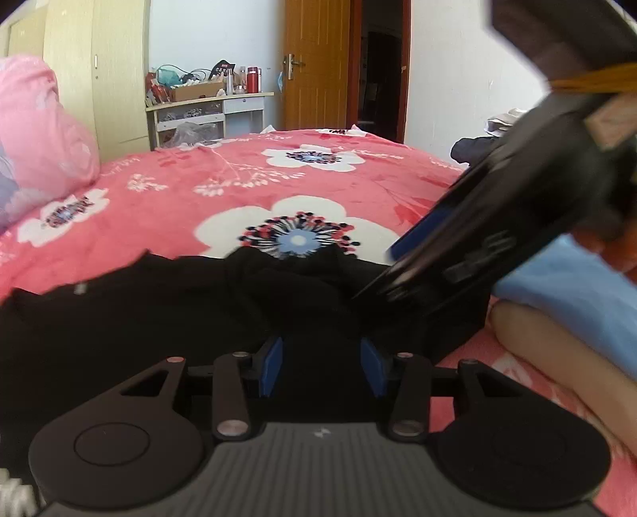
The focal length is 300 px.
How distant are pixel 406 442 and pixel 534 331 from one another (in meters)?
0.164

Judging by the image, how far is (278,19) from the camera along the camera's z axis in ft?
5.642

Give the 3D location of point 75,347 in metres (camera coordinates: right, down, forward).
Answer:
(-0.187, 0.058, 0.165)

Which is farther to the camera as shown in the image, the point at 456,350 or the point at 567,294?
the point at 456,350

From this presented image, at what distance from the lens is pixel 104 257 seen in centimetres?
28.2

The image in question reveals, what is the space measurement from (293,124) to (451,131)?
3.540 ft

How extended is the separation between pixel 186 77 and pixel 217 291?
7.089 feet

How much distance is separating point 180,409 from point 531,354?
209 mm

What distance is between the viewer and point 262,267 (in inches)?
9.75

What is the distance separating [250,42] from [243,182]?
2.112 metres

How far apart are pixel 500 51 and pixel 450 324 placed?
1.567 m

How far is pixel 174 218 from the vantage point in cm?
36.1

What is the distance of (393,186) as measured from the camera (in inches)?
19.26

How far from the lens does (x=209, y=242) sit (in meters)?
0.307

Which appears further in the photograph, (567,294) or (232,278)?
(232,278)

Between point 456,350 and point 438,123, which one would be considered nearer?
point 456,350

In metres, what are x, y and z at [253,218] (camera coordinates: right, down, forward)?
(-0.081, -0.067, 0.357)

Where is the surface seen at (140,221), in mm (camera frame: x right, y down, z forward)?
(-251, -71, 358)

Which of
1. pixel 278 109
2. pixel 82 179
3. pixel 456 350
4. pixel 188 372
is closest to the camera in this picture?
pixel 188 372

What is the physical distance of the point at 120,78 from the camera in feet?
3.932

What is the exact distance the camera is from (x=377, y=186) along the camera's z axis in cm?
48.1

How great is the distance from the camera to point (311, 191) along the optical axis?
445mm

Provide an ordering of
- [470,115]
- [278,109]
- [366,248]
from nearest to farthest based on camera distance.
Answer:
1. [366,248]
2. [470,115]
3. [278,109]
